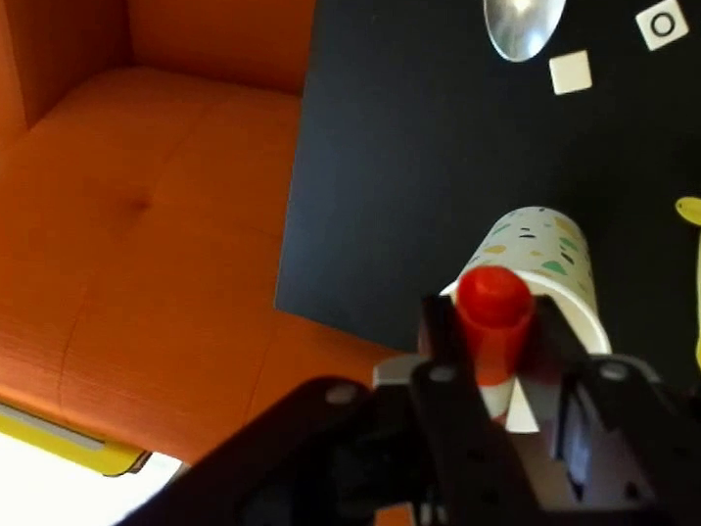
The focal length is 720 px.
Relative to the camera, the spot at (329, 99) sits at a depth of 42 cm.
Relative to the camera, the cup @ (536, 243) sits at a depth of 36 cm.
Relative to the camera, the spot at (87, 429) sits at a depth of 70 cm.
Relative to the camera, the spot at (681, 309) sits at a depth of 41 cm.
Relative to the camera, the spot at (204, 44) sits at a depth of 92 cm.
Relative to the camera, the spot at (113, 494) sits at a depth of 71 cm.
